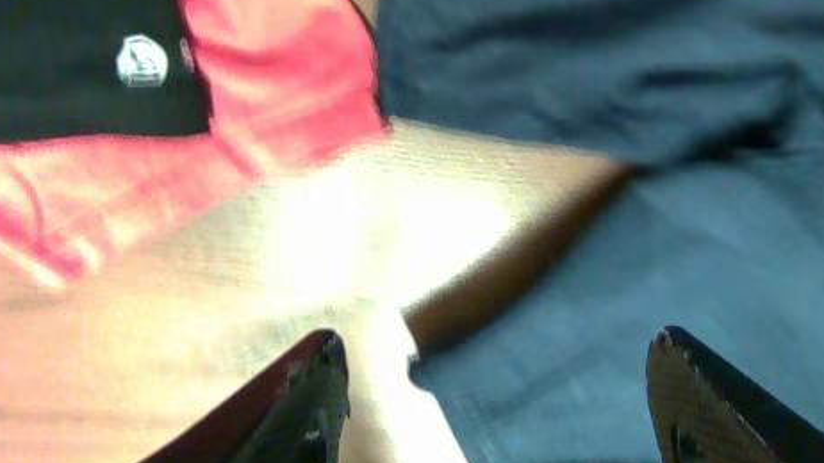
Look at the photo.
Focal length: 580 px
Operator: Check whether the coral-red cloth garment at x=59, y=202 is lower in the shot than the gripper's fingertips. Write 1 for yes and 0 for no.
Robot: 0.
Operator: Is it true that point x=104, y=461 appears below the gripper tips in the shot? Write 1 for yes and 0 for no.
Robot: 1.
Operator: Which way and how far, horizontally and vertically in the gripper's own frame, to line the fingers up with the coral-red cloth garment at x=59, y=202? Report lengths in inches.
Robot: The gripper should go 7.4 in left and 2.2 in down.
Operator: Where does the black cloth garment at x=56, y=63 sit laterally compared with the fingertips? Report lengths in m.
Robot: Something like 0.170 m left.
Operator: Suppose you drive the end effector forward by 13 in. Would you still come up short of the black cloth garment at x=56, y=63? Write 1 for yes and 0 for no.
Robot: 0
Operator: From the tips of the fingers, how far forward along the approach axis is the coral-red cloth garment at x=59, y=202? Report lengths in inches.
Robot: Around 5.5 in to go.
